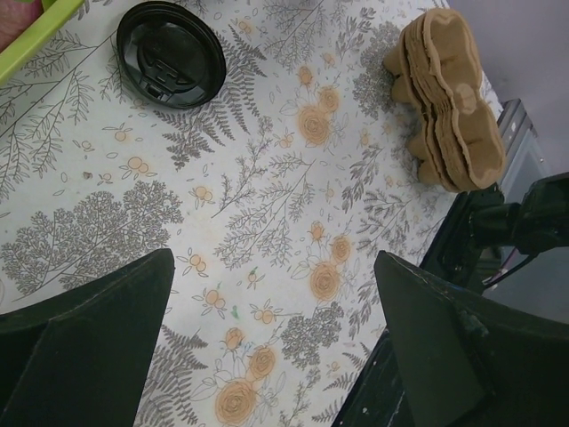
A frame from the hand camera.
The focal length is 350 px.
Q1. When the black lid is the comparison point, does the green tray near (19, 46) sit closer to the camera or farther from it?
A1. closer

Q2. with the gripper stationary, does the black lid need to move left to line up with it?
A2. no

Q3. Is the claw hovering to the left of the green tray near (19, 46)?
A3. no

